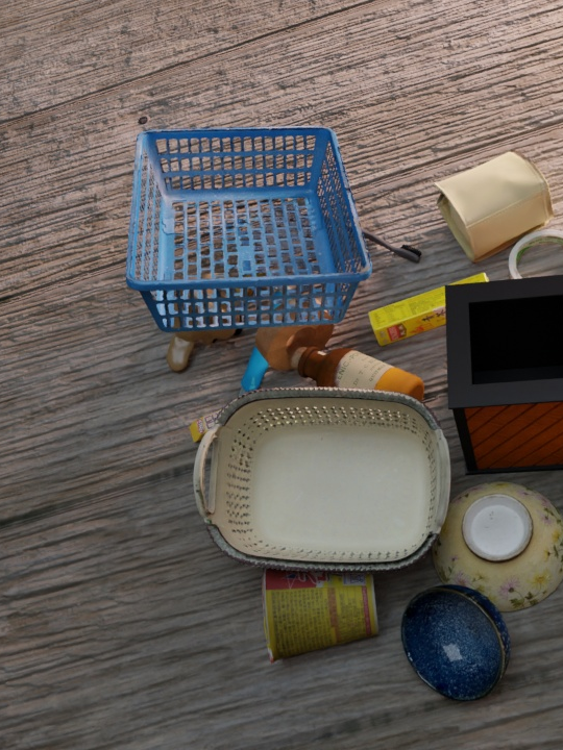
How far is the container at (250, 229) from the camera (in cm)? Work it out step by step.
Edges: (126, 259), (370, 259)
Actual size ≈ 29.1 cm
Size in the image = 370 - 126 = 244 px
Focal length ≈ 960 px
Distance from the camera = focal length * actual size / size in the image = 960 * 29.1 / 244 = 114.5 cm
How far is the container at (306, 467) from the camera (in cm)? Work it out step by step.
Edges: (192, 480), (451, 480)
Actual size ≈ 26.8 cm
Size in the image = 451 - 192 = 259 px
Distance from the camera = focal length * actual size / size in the image = 960 * 26.8 / 259 = 99.3 cm
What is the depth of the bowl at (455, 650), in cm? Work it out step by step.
Edges: (455, 584), (455, 700)
Actual size ≈ 11.4 cm
Size in the image = 700 - 584 = 116 px
Distance from the camera = focal length * actual size / size in the image = 960 * 11.4 / 116 = 94.3 cm
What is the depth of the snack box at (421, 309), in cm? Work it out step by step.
Edges: (370, 321), (488, 280)
Actual size ≈ 15.0 cm
Size in the image = sqrt((488 - 370)^2 + (321 - 280)^2) = 125 px
Distance from the camera = focal length * actual size / size in the image = 960 * 15.0 / 125 = 115.2 cm
